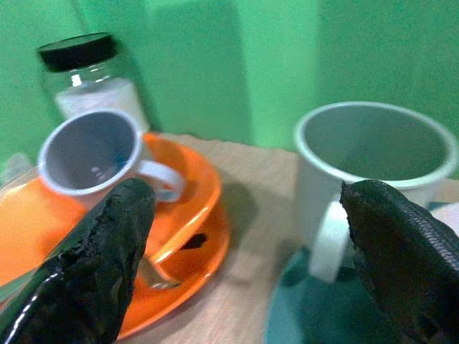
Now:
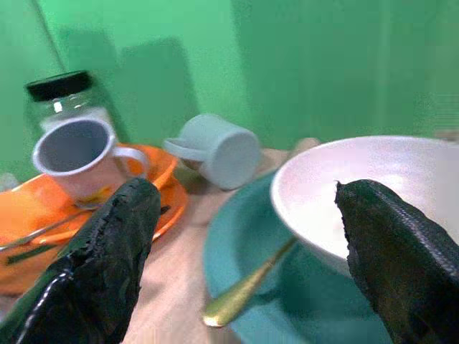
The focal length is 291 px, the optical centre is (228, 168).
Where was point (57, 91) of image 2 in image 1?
[75, 60]
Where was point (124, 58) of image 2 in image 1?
[159, 20]
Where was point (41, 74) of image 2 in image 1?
[58, 33]
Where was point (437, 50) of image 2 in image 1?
out of view
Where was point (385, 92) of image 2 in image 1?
out of view
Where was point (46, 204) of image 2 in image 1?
[57, 216]
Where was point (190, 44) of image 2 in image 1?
[250, 8]
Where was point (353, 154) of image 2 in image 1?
out of view
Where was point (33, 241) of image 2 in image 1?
hidden
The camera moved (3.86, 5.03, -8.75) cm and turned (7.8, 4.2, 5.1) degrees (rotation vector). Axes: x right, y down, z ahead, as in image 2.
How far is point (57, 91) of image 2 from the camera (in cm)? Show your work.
Match in image 1: (75, 60)
Lens distortion: small
Corrected for the turn = (75, 60) rotated by (-7.8, -4.2, -5.1) degrees = (46, 114)
Parallax in y = 114 - 91 = 23 px
Pixels from centre = 114 - 168 = -54 px
Depth = (focal length * move down - pixels from centre * move ahead) / parallax = (291 * 5.03 - (-54) * (-8.75)) / 23 = (1463.73 - 472.5) / 23 = 991.23 / 23 = 43.1 cm
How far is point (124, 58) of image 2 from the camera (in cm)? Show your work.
Match in image 1: (159, 20)
Lens distortion: small
Corrected for the turn = (159, 20) rotated by (-7.8, -4.2, -5.1) degrees = (130, 72)
Parallax in y = 72 - 58 = 14 px
Pixels from centre = 72 - 168 = -96 px
Depth = (focal length * move down - pixels from centre * move ahead) / parallax = (291 * 5.03 - (-96) * (-8.75)) / 14 = (1463.73 - 840) / 14 = 623.73 / 14 = 44.6 cm
